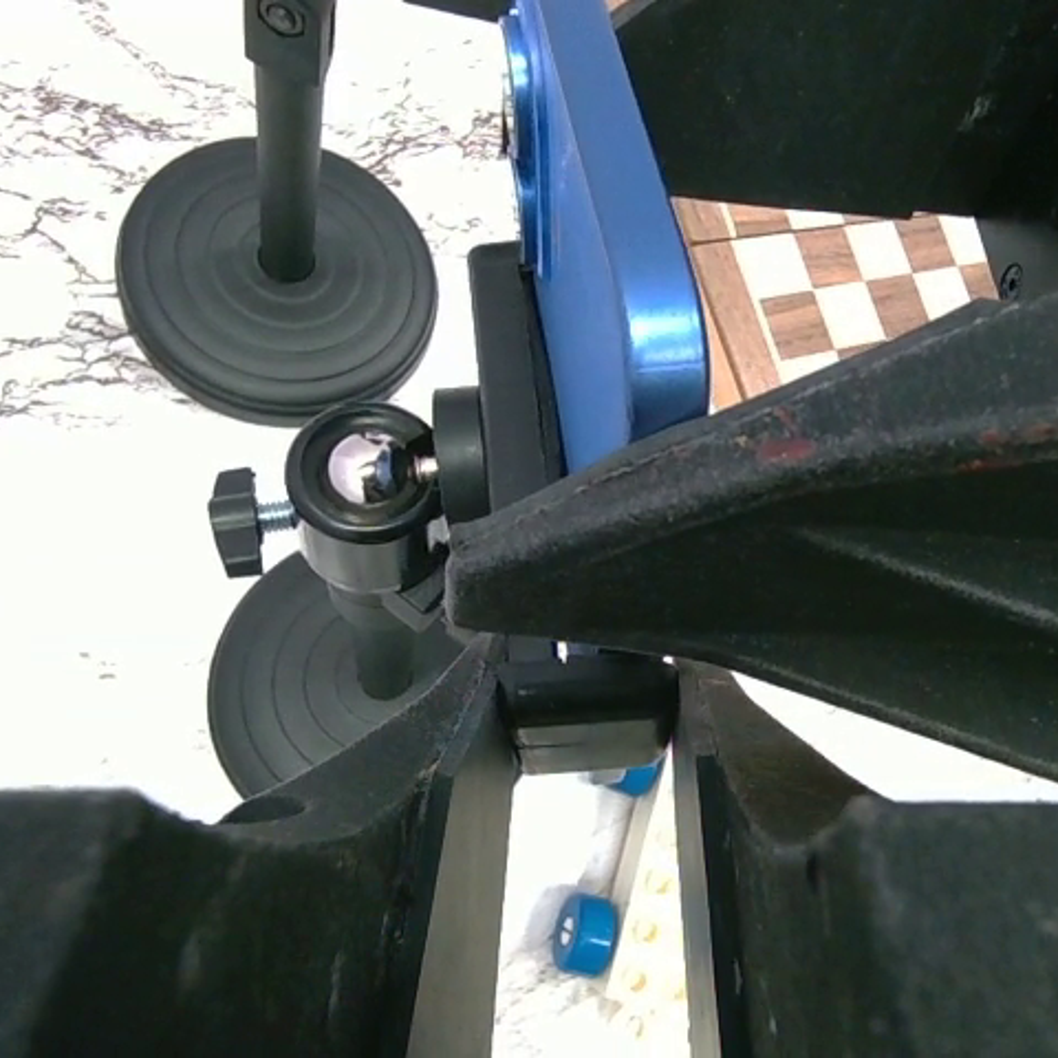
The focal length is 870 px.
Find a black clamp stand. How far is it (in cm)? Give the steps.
Pixel: (274, 274)
Edge pixels: (116, 274), (374, 176)
Size in pixels = √((374 - 116)² + (274 - 176)²) = 276 px
Real size ≈ 10.0 cm
Distance from the camera = focal length · real size / size in pixels = 870 · 10.0 / 276 = 31.5 cm
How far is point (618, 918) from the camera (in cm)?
30.2
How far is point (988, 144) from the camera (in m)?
0.13
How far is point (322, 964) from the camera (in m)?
0.05
